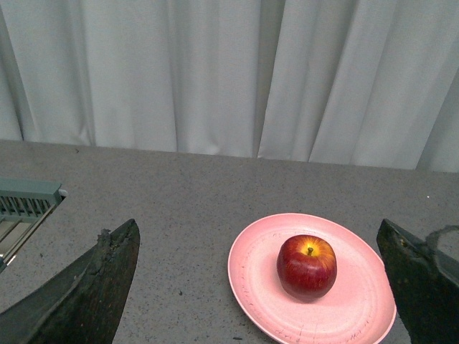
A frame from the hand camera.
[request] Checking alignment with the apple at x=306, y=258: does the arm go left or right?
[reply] Right.
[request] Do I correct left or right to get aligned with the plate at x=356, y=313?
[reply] Right.
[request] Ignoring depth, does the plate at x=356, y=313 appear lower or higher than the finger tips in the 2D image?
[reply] Lower.
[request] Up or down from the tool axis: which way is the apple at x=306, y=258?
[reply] Down.
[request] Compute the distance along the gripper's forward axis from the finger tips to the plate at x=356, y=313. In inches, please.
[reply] About 6.0in.
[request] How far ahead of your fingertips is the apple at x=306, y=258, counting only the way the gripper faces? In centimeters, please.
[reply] About 17.8cm.
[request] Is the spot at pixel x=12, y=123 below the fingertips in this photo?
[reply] No.
